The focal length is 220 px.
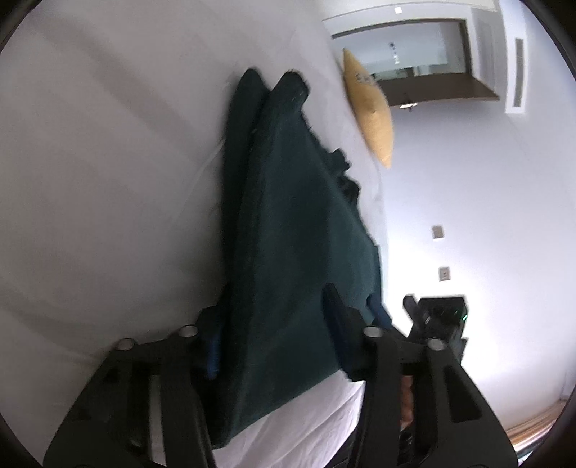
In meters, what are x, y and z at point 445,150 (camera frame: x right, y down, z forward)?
(1.669, -0.866, 1.733)

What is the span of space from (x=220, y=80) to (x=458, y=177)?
2333 millimetres

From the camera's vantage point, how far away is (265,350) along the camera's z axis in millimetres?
140

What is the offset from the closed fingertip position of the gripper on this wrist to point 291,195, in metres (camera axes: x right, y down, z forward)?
(0.007, -0.069, 0.063)

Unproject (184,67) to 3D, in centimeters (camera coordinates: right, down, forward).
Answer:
(-7.0, -11.8, 11.3)

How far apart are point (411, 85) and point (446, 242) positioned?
6.627 feet

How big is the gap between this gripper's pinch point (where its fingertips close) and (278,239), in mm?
49

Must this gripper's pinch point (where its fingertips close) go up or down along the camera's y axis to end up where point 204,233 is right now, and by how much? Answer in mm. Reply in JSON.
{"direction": "up", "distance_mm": 35}

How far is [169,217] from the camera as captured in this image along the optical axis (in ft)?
0.356

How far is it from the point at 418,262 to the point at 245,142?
199.7 centimetres

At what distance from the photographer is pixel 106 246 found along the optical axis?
7.6 cm

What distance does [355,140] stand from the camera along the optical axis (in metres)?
0.660

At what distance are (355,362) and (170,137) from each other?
0.143 meters

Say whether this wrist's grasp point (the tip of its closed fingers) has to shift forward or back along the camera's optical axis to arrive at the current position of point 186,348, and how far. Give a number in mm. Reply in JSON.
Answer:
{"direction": "back", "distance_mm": 62}

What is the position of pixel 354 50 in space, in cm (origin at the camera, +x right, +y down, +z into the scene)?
(105.2, -273.9, 235.8)

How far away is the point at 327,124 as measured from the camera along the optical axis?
1.335 feet

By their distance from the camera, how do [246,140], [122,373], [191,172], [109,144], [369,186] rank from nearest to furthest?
1. [122,373]
2. [109,144]
3. [191,172]
4. [246,140]
5. [369,186]

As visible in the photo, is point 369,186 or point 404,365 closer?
point 404,365

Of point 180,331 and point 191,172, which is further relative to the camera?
point 191,172

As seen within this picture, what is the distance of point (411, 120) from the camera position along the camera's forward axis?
1.969 metres

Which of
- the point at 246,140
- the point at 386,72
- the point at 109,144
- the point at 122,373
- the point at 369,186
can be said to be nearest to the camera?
the point at 122,373

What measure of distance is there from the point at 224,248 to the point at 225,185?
1.70 inches

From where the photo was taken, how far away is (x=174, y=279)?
108mm

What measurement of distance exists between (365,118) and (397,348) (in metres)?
0.805

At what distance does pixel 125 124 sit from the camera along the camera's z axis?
3.25 inches

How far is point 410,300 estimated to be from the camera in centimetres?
25.6
